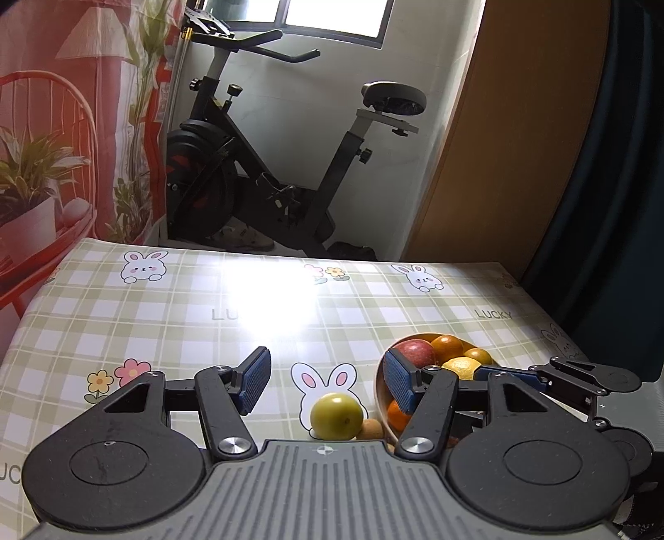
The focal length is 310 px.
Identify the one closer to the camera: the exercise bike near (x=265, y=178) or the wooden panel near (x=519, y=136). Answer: wooden panel
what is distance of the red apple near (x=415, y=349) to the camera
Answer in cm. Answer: 30.2
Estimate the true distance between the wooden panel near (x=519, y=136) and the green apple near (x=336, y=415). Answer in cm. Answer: 65.6
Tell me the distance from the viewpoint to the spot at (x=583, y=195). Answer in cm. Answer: 50.8
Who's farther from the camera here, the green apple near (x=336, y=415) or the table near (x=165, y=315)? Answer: table
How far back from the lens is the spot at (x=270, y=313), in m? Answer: 0.391
